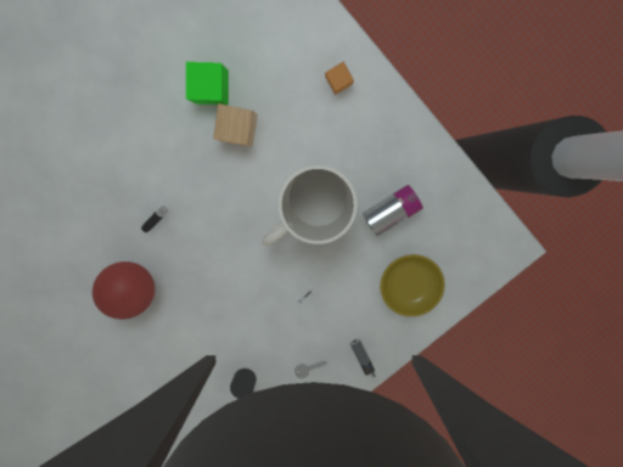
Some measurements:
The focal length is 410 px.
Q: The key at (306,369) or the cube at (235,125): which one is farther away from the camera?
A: the key
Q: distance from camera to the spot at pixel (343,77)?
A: 44.3 centimetres
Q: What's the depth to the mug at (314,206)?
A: 48.5 centimetres
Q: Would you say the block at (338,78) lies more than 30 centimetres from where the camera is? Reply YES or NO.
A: YES
